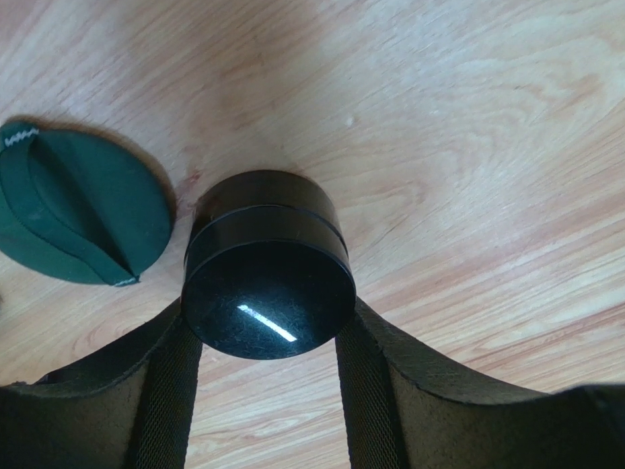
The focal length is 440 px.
depth of the point at column 112, row 108: 0.105 m
the point at column 124, row 424 depth value: 0.063 m
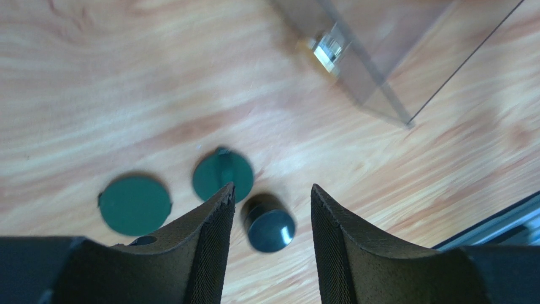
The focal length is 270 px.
depth of the point at column 67, row 191: 0.204 m
the point at column 427, row 127 depth value: 0.297 m
